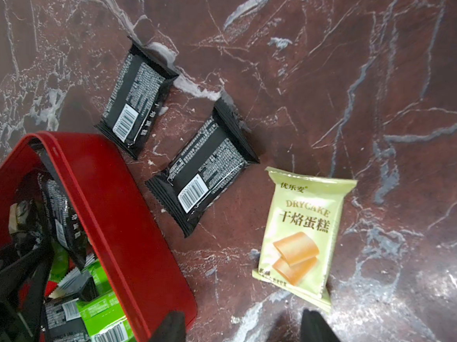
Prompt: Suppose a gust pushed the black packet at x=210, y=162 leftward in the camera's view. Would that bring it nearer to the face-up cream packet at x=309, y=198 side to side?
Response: No

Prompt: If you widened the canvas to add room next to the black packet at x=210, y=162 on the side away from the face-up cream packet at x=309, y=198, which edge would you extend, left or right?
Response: Left

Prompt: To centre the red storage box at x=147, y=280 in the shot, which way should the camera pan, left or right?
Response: Left

